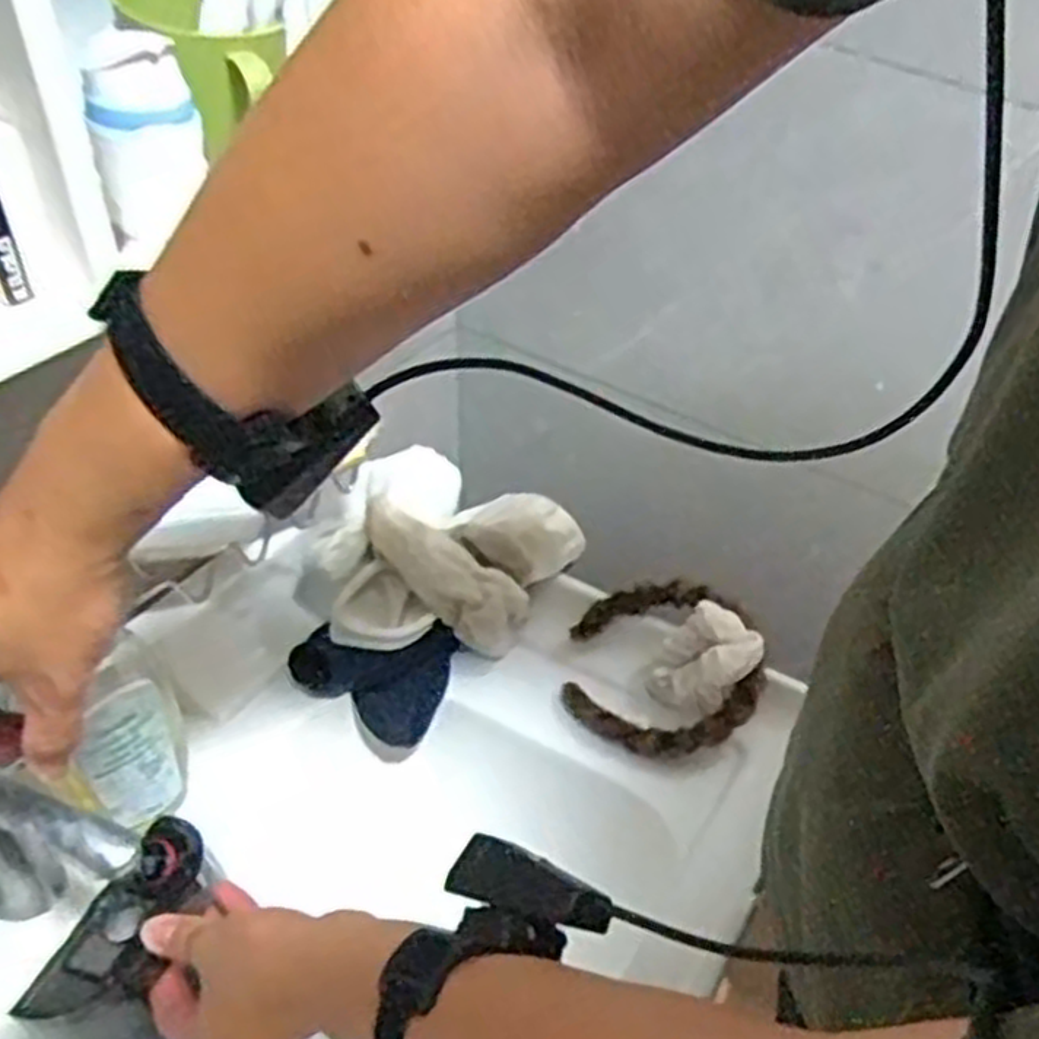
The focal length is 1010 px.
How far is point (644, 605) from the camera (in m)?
0.78
